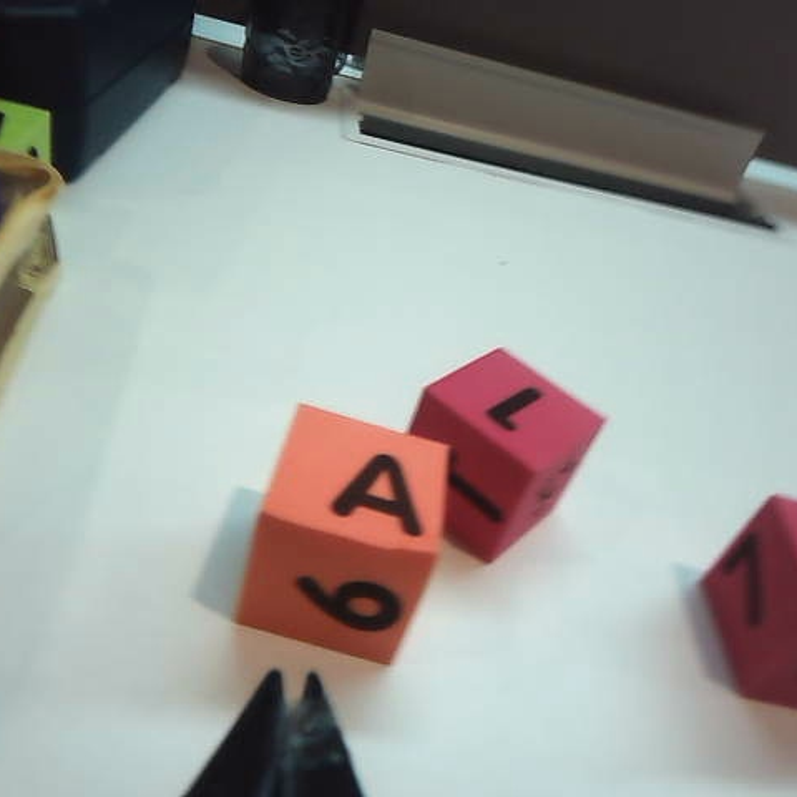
If the orange block at (347, 532) and the red block at (794, 588) traded places, would the red block at (794, 588) end up to the left or right of the orange block at (347, 532)? left
With pixel x growing to the right, is the gripper's x-coordinate smaller or larger than the red block at (794, 588)'s in the camera image? smaller
